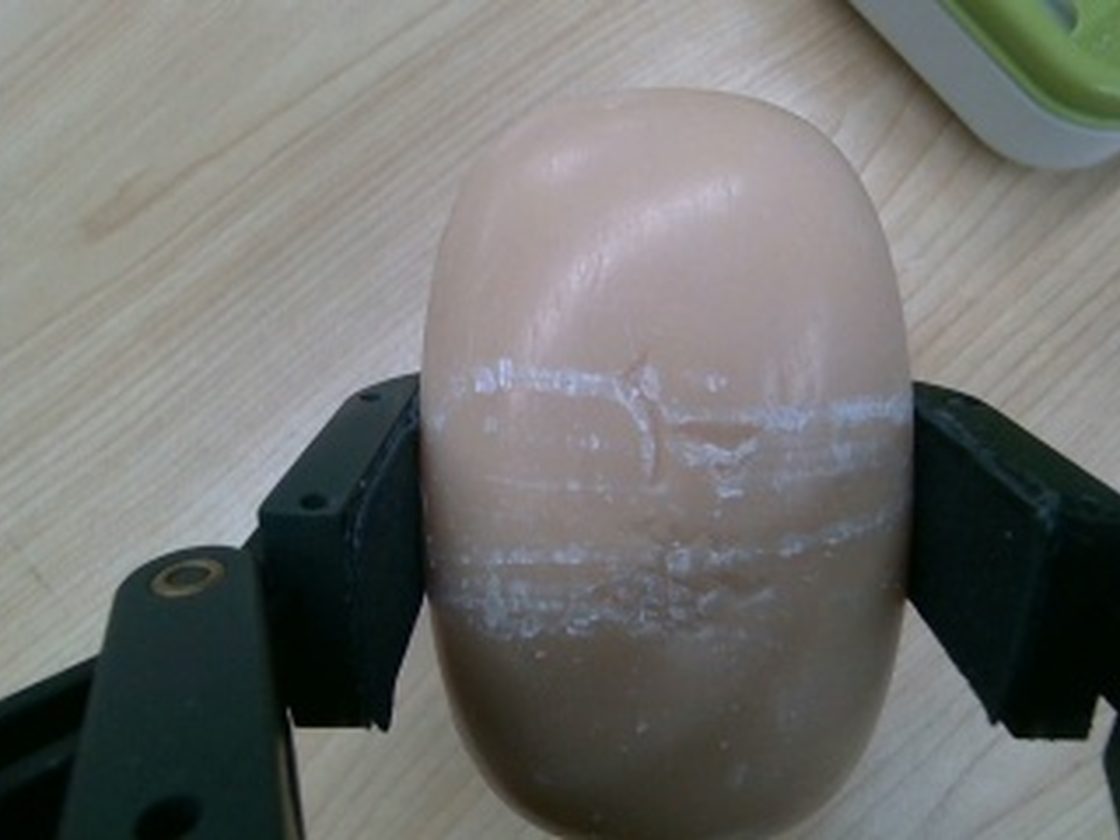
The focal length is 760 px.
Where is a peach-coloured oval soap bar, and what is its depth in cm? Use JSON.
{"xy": [666, 376], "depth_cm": 7.3}
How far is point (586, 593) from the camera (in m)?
0.075
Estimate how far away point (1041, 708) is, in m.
0.071
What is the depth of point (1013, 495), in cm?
7.0
